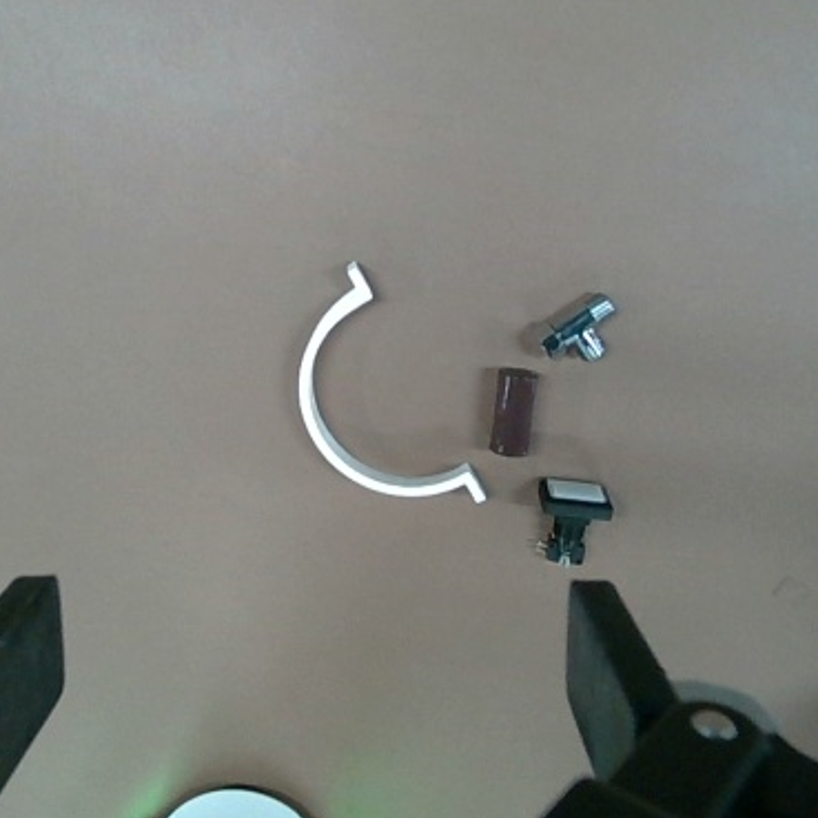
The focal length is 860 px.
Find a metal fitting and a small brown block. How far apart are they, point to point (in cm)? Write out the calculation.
Metal fitting: pixel (577, 329), depth ≈ 61.8 cm
Small brown block: pixel (513, 409), depth ≈ 62.4 cm
Offset across the image ≈ 7.4 cm
Depth offset = 62.4 - 61.8 = 0.6 cm
Straight-line distance = √(offset across the image² + depth offset²) = √(7.4² + 0.6²) = 7.4 cm
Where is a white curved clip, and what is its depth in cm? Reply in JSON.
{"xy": [338, 455], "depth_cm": 63.9}
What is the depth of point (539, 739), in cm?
68.6
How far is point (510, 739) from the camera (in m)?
0.687
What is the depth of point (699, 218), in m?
0.622
